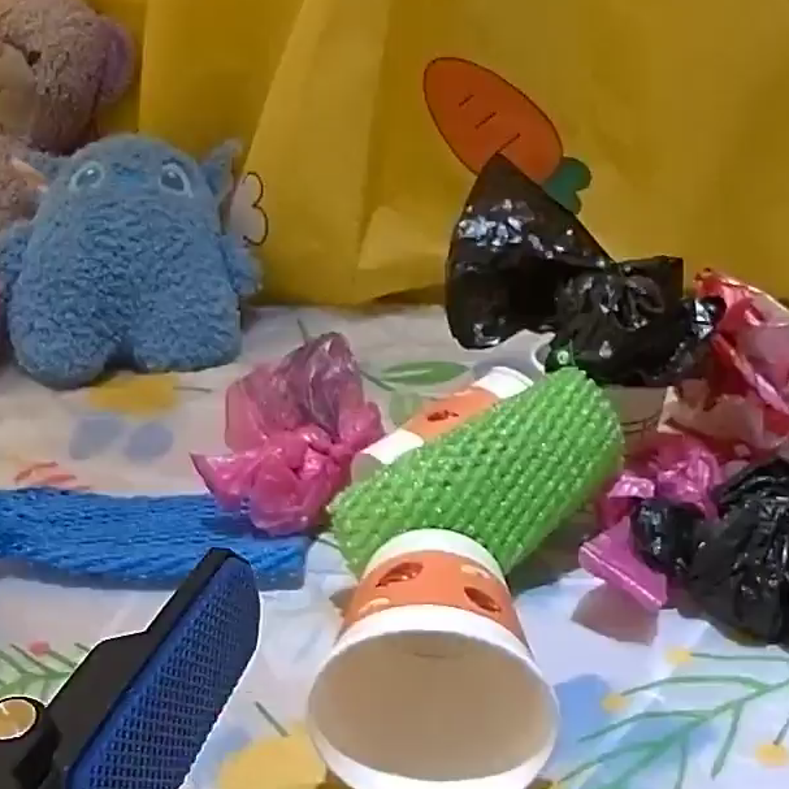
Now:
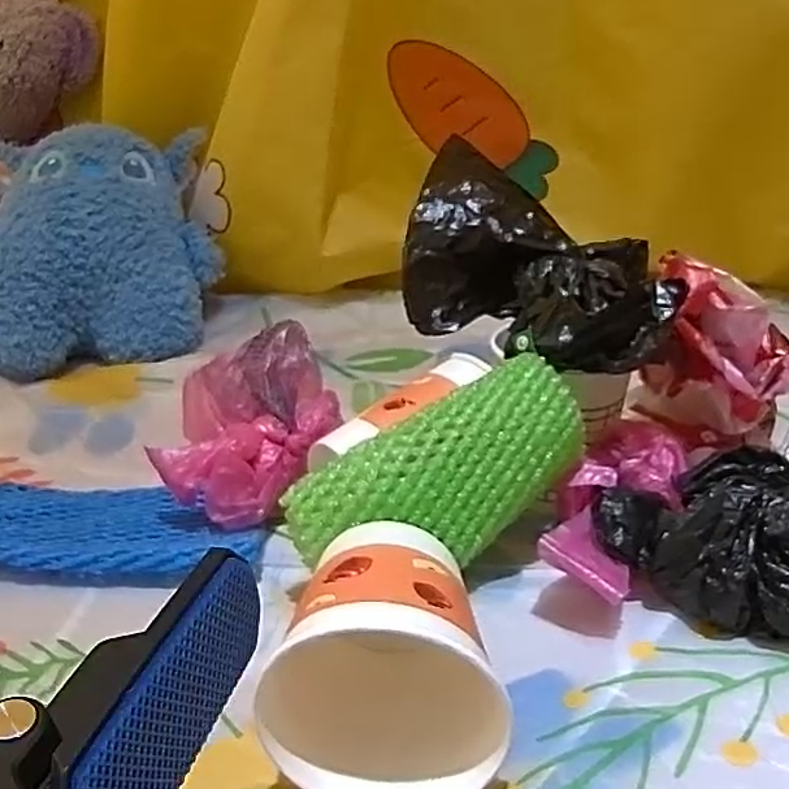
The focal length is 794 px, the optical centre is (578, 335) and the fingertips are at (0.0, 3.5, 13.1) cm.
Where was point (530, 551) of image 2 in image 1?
[570, 559]
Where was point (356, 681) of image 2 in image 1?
[407, 683]
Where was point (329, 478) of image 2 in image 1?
[376, 487]
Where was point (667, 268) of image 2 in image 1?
[703, 285]
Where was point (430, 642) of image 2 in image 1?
[482, 644]
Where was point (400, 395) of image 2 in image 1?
[443, 407]
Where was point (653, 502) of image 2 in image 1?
[689, 513]
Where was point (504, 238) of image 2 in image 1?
[545, 255]
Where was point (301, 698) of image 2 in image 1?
[353, 699]
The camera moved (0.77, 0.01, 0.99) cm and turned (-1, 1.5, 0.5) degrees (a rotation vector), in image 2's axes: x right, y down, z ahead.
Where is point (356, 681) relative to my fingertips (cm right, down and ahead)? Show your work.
In image 1: (407, 683)
Lens distortion: too large to triangulate
Depth by eye ≈ 19.1 cm
Right of the camera ≈ -5.9 cm
Down from the camera ≈ 9.2 cm
Offset = (right, down, depth) - fingertips = (-5.9, 9.2, 19.1) - (0.0, 3.5, 13.1) = (-5.9, 5.7, 6.0) cm
Between the fingers? no
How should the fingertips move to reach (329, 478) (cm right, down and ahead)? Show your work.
In image 1: (376, 487)
Lens distortion: too large to triangulate
Depth by eye ≈ 27.0 cm
Right of the camera ≈ -8.9 cm
Down from the camera ≈ 5.1 cm
Offset = (right, down, depth) - fingertips = (-8.9, 5.1, 27.0) - (0.0, 3.5, 13.1) = (-8.9, 1.6, 13.9) cm
Between the fingers? no
